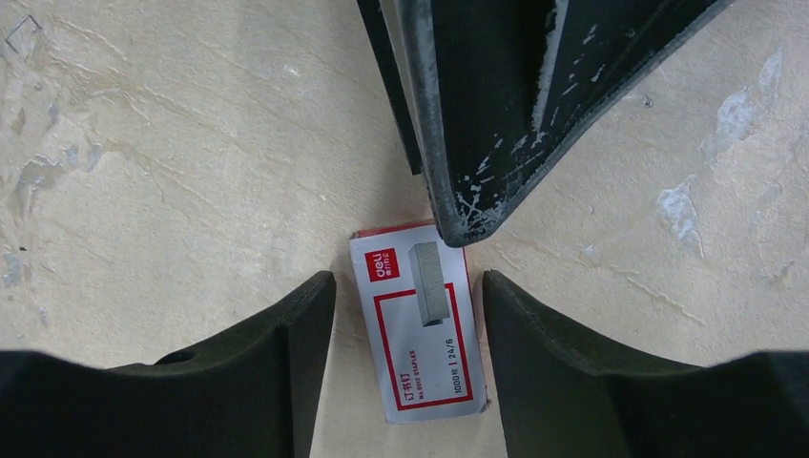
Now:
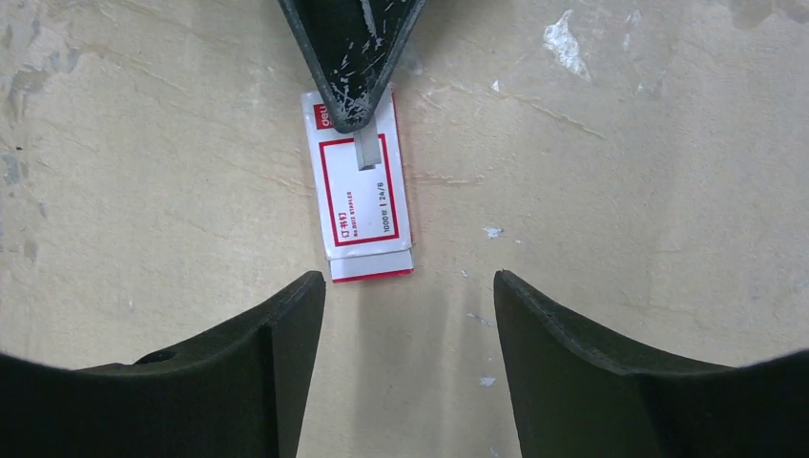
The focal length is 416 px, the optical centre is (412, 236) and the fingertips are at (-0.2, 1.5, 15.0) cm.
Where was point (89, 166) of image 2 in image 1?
[100, 278]
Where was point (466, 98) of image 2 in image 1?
[551, 262]
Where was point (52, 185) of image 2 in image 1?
[57, 294]
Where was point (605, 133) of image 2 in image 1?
[707, 319]
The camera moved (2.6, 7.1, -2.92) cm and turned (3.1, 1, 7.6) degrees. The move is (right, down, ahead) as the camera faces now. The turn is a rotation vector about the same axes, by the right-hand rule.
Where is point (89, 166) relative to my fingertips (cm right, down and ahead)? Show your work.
In image 1: (100, 278)
Lens distortion: small
Without the rotation = (100, 278) rotated by (-3.1, -1, -7.6) degrees = (95, 344)
Parallax in y = 344 - 166 = 178 px
Pixels from centre = 344 - 236 = 108 px
Depth = (focal length * move down - pixels from centre * move ahead) / parallax = (416 * 7.1 - 108 * (-2.92)) / 178 = (2953.6 - (-315.36)) / 178 = 3268.96 / 178 = 18.4 cm
Right of the camera: about -14.5 cm
Down from the camera: about -3.1 cm
From the fingertips = (right, down, depth) - fingertips = (-14.5, -3.1, 18.4) - (-0.2, 1.5, 15.0) = (-14.3, -4.6, 3.4) cm
Between the fingers? no
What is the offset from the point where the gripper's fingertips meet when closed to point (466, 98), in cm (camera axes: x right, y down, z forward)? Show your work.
In image 1: (551, 262)
Lens distortion: small
Without the rotation = (551, 262) rotated by (-3.1, -1, -7.6) degrees = (547, 266)
Parallax in y = 266 - 98 = 168 px
Pixels from centre = 266 - 236 = 30 px
Depth = (focal length * move down - pixels from centre * move ahead) / parallax = (416 * 7.1 - 30 * (-2.92)) / 168 = (2953.6 - (-87.6)) / 168 = 3041.2 / 168 = 18.1 cm
Right of the camera = (x - centre x) * depth / focal length = (466 - 412) * 18.1 / 416 = 2.3 cm
Down from the camera = (y - centre y) * depth / focal length = (98 - 236) * 18.1 / 416 = -6.0 cm
From the fingertips = (right, down, depth) - fingertips = (2.3, -6.0, 18.1) - (-0.2, 1.5, 15.0) = (2.5, -7.5, 3.1) cm
Between the fingers? no
